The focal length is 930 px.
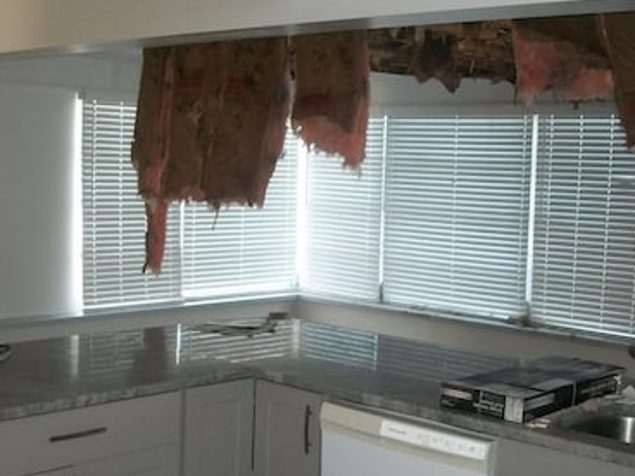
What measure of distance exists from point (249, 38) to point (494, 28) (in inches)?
36.5

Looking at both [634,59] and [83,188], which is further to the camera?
[83,188]

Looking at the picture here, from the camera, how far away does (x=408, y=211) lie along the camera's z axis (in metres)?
6.65

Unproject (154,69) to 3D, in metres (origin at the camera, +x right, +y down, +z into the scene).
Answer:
(-0.68, -0.70, 3.88)

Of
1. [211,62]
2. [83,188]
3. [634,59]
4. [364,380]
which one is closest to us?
[634,59]

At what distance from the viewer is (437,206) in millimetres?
6453

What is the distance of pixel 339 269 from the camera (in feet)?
23.4

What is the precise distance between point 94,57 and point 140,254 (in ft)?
4.38

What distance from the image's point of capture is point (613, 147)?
555 centimetres

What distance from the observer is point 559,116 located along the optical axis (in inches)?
227

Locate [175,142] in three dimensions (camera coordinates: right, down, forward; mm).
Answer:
(-568, -382, 3701)

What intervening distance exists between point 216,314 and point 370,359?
3.41 metres

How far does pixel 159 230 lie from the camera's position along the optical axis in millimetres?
3818

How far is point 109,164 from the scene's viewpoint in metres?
6.07

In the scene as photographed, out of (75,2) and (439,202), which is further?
(439,202)

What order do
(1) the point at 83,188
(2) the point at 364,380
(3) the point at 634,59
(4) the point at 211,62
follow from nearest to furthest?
(3) the point at 634,59 → (2) the point at 364,380 → (4) the point at 211,62 → (1) the point at 83,188

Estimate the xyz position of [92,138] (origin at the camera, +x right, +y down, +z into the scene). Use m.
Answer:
(-1.45, -0.64, 5.97)

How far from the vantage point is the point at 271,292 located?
7.19m

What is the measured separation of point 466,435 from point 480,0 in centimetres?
126

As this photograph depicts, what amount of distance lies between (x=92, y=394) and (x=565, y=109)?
12.5 feet

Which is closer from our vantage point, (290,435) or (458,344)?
(290,435)

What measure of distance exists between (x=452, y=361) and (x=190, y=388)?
1.01 meters

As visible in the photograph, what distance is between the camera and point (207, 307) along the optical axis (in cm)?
671
